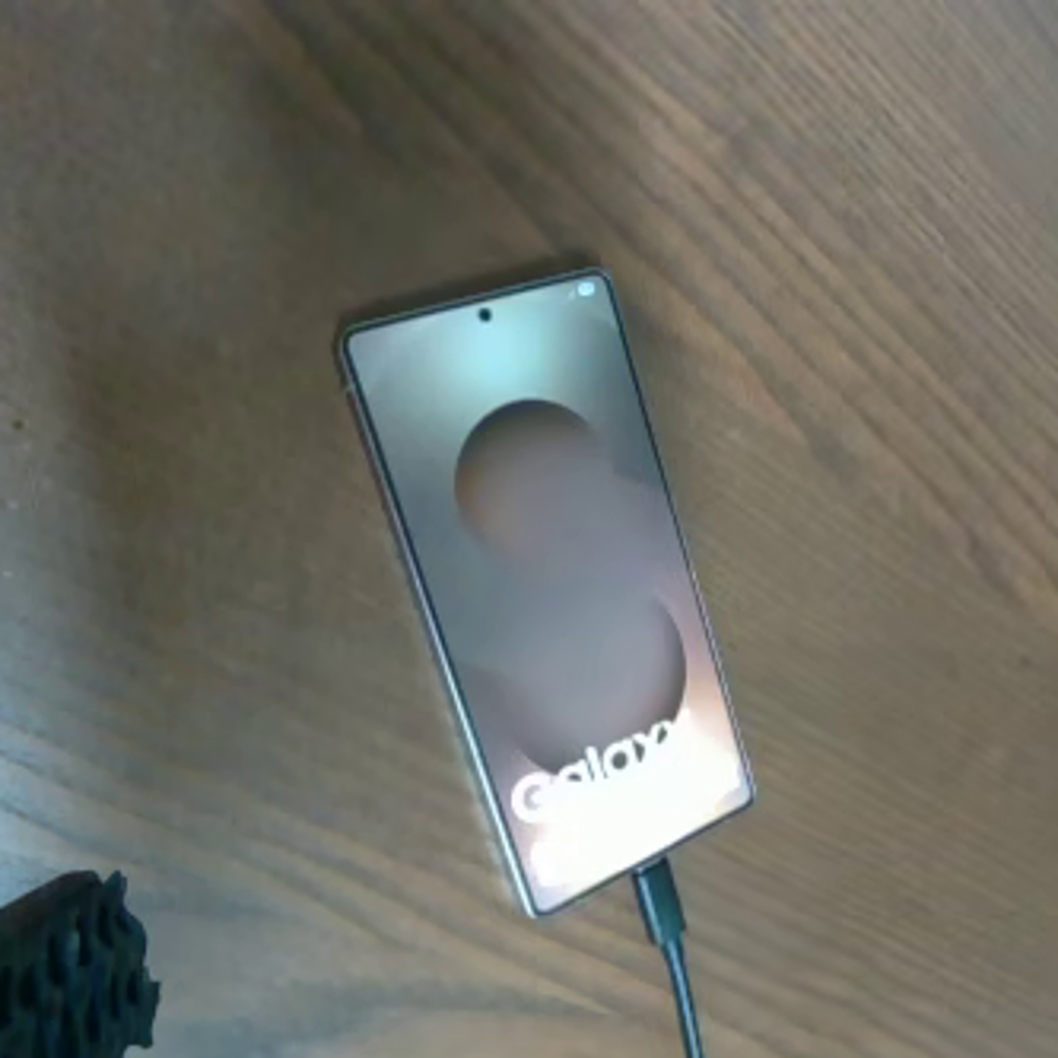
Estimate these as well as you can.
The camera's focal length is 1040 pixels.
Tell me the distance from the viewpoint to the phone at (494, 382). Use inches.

10.5

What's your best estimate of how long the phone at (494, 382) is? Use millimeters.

160

